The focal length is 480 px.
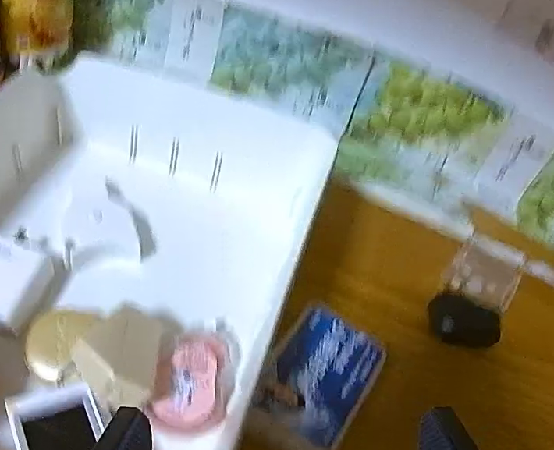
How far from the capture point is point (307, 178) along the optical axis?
346 millimetres

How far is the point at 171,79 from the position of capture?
0.339 m

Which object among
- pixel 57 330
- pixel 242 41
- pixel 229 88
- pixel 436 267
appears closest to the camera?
pixel 57 330

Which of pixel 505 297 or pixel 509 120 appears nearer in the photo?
pixel 505 297

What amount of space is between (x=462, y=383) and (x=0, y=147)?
0.385m

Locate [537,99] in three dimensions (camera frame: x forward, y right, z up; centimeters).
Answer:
(41.1, 25.2, 13.1)

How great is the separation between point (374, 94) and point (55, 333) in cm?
36.9

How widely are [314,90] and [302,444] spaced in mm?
361

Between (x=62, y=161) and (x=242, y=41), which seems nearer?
(x=62, y=161)

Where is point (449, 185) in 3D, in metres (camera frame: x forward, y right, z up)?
(0.481, 0.180, 0.045)

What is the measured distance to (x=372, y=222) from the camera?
0.412 meters

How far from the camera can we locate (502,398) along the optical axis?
0.316 meters

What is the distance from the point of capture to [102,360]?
22.0 cm

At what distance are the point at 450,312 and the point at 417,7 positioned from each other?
27.4cm

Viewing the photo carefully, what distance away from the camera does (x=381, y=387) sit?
0.301 metres

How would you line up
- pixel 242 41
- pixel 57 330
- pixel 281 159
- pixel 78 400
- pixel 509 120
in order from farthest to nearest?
pixel 242 41, pixel 509 120, pixel 281 159, pixel 57 330, pixel 78 400

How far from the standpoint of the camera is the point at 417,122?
47.6 centimetres

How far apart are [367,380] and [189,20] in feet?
1.304

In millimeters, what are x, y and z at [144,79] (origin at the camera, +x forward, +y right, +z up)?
(343, -99, 112)

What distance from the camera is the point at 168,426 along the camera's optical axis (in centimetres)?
23.7

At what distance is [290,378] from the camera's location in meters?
0.255

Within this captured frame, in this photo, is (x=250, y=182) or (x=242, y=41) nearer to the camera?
(x=250, y=182)

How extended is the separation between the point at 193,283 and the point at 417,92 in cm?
29.3
